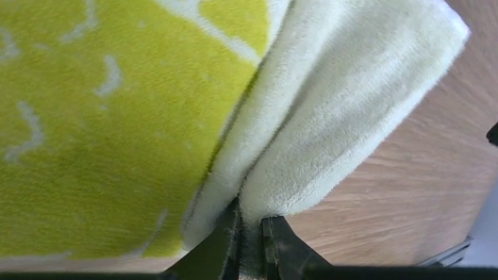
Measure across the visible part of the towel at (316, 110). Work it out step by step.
True span ≈ 5.1 cm
Edges: (256, 81), (380, 141)
Span in the image = √((380 − 256)² + (141 − 81)²) = 138 px
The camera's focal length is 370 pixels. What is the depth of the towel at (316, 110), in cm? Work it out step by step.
Depth = focal length × true span / span in the image = 370 × 5.1 / 138 = 13.7 cm
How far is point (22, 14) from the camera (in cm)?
8.2
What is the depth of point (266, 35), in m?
0.129
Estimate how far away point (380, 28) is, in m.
0.128
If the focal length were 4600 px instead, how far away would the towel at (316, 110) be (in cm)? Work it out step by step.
Depth = focal length × true span / span in the image = 4600 × 5.1 / 138 = 170.0 cm
